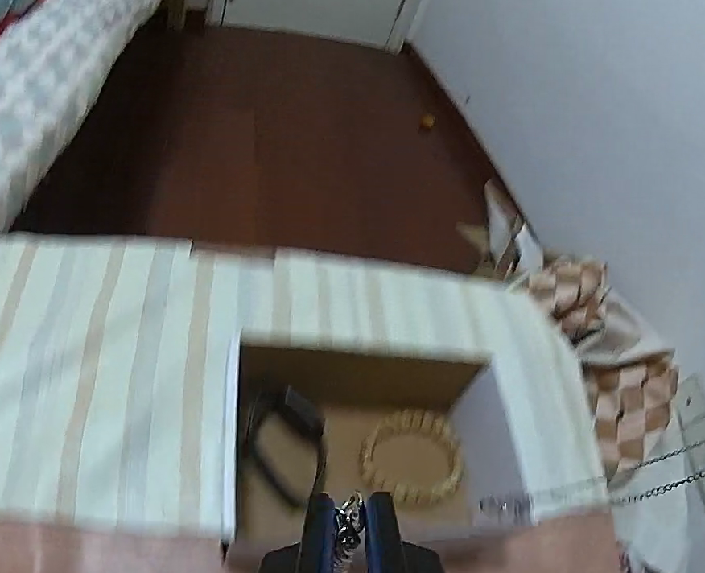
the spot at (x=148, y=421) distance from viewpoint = 30 centimeters.
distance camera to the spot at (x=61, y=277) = 36 centimeters.
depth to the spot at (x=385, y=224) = 127 centimeters.
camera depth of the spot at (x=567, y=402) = 42 centimeters.
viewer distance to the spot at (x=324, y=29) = 214 centimeters.
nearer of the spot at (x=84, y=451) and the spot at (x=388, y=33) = The spot at (x=84, y=451).
